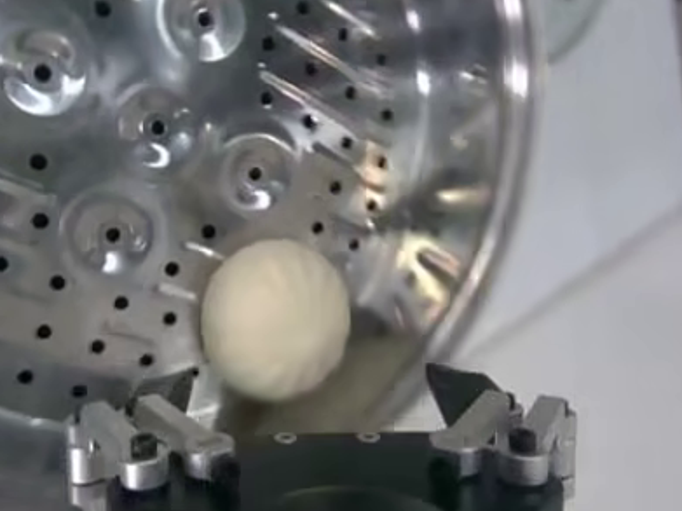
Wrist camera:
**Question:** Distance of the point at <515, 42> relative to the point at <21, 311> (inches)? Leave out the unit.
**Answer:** 9.5

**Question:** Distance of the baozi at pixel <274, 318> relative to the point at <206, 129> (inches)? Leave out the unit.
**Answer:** 3.6

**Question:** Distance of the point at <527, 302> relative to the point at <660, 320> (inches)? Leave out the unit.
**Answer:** 4.5

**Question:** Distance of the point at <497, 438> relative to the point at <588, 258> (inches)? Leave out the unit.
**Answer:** 18.7

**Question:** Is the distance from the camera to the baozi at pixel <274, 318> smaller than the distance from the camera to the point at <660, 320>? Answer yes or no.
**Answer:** yes

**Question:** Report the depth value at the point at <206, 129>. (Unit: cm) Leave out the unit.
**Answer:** 26.0

